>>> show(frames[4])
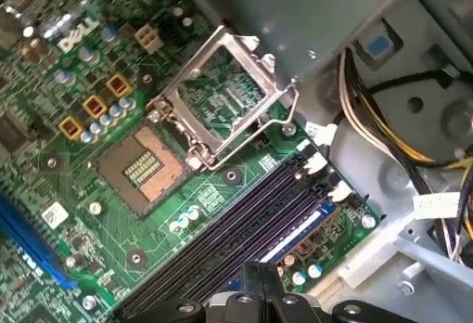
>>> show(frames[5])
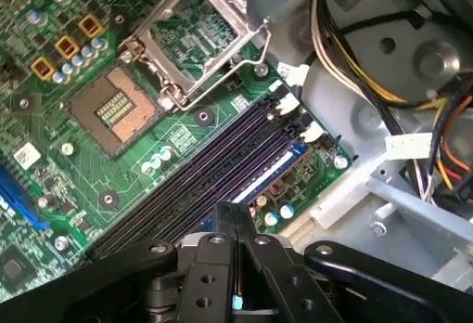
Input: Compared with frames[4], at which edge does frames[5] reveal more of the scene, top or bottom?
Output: bottom
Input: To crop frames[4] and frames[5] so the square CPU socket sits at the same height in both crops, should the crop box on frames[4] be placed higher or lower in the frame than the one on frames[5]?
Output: lower
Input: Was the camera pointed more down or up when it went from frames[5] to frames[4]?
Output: up
